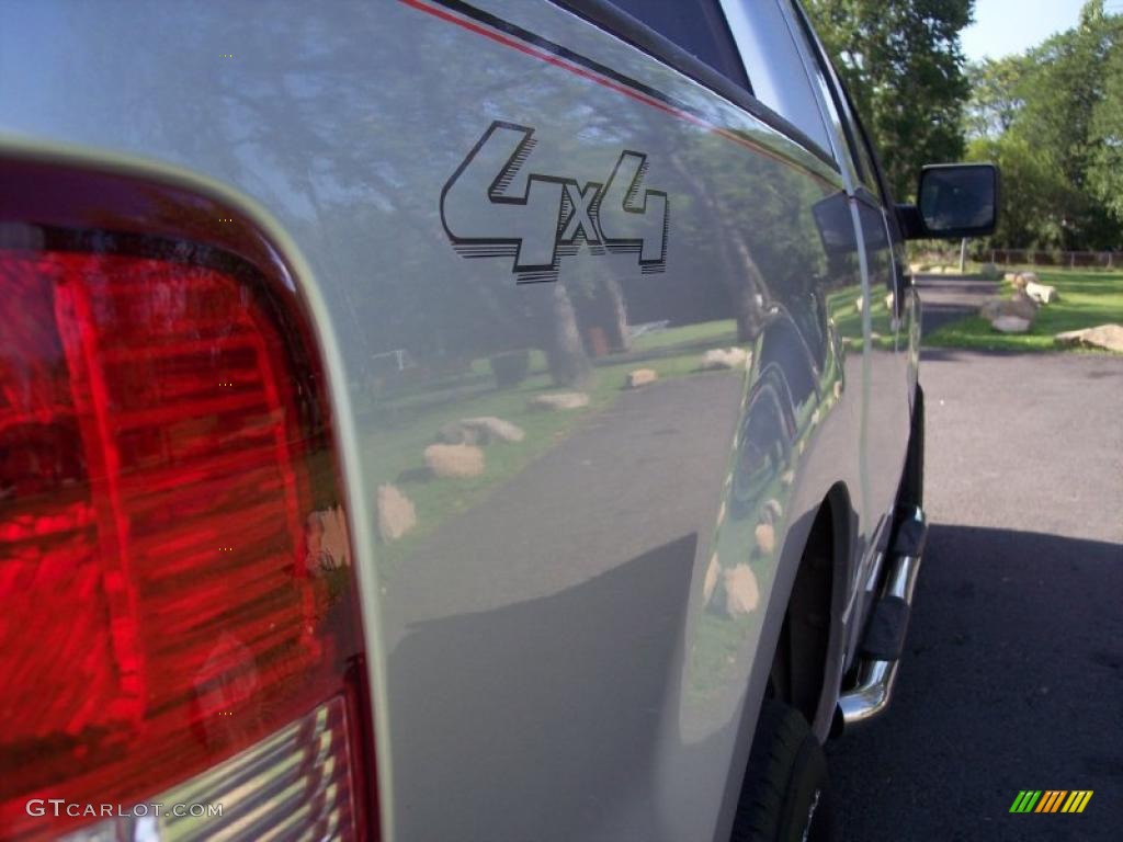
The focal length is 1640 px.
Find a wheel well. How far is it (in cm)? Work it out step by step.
Location: (810, 612)
Edge pixels: (793, 706), (836, 488)
Size in pixels = sqrt((836 - 793)^2 + (706 - 488)^2) = 222 px
Physical size ≈ 40.2 cm
Distance from the camera = focal length * physical size / size in pixels = 1640 * 40.2 / 222 = 297.0 cm
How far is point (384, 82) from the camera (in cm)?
148.5
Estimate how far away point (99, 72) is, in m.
1.263
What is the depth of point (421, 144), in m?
1.502
